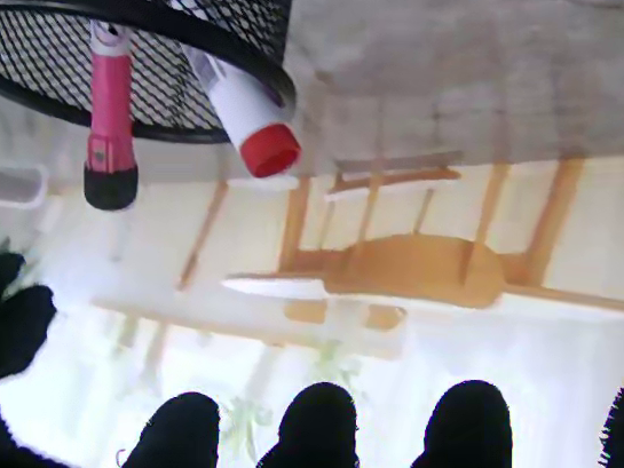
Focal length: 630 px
**How far does the camera sit from point 417,354? Report lengths in centimeters. A rough figure will do. Use a full sentence.**
From where the picture was taken, point 417,354 is about 47 cm away.

**Camera-to-point 60,431 range? Report lengths in centimeters. A rough figure will do. Use a full sentence.**
The estimated depth of point 60,431 from the camera is 75 cm.

**Of point 229,220 and point 552,423, which has the smaller depth? Use a full sentence.**
Between point 229,220 and point 552,423, the one more in the foreground is point 552,423.

